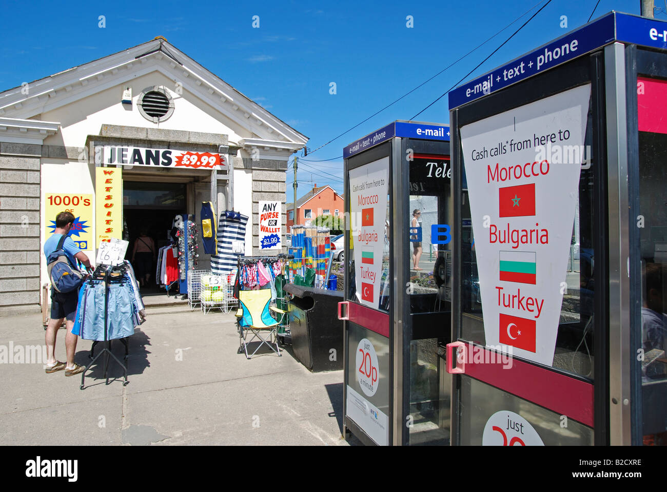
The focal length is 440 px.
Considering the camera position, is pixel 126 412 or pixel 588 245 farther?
pixel 126 412

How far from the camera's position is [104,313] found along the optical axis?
5.38 meters

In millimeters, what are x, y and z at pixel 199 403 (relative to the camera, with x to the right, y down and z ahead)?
(-1519, 1786, 4930)

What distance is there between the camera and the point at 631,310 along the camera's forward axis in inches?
59.1

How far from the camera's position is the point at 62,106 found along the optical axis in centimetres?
990

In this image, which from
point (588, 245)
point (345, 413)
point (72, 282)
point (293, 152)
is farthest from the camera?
point (293, 152)

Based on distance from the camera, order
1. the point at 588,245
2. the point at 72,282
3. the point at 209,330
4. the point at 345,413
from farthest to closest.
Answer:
the point at 209,330, the point at 72,282, the point at 345,413, the point at 588,245

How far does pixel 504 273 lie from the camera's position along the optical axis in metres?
2.05

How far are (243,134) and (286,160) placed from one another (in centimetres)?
130

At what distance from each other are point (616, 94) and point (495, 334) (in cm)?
115

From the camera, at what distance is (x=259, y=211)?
11.6 meters

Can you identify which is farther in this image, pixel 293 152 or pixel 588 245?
pixel 293 152

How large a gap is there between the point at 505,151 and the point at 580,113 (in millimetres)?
407

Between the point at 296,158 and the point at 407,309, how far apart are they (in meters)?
29.0

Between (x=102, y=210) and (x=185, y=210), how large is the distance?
127 inches

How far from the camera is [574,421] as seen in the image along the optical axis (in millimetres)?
1741

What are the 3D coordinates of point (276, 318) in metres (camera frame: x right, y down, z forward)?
(-0.98, 1.24, 7.48)

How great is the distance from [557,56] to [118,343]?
7.66m

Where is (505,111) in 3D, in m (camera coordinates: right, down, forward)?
(0.82, -0.64, 2.07)

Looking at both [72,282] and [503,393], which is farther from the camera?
[72,282]

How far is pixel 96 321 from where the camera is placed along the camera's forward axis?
5.39 meters

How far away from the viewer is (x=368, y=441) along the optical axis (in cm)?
351
